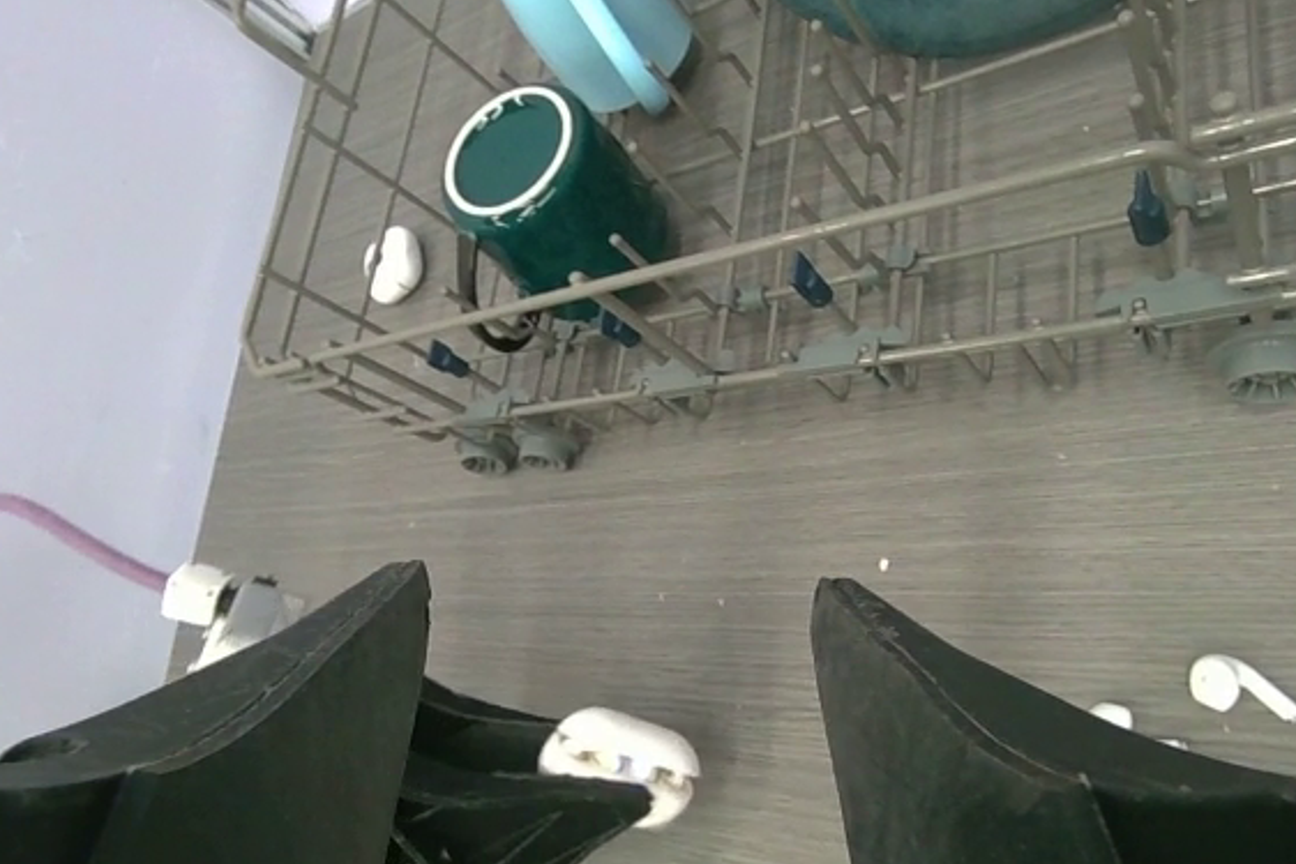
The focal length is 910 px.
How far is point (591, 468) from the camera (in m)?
0.494
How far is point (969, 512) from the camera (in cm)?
36.5
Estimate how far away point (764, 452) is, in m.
0.431
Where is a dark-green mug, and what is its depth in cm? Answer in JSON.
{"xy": [545, 185], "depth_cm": 39.6}
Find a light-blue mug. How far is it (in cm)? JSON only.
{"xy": [591, 8], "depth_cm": 43.3}
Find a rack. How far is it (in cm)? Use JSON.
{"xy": [990, 266], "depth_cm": 38.0}
